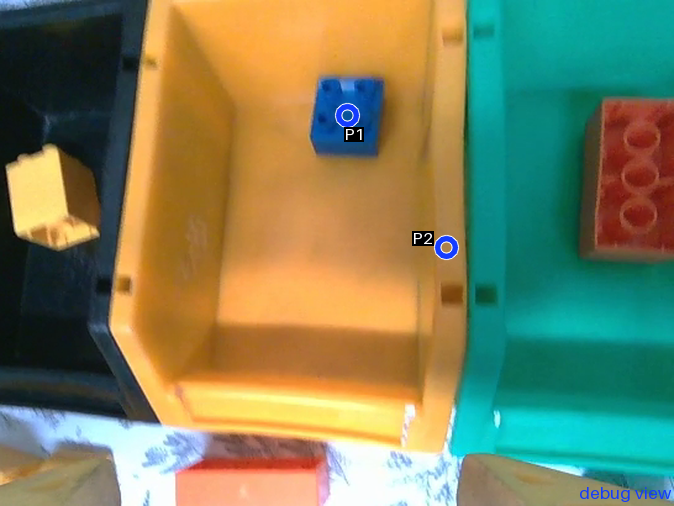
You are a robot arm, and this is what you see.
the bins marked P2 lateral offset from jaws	2.0 inches right
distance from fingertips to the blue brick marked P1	7.0 inches
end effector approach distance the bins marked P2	2.9 inches
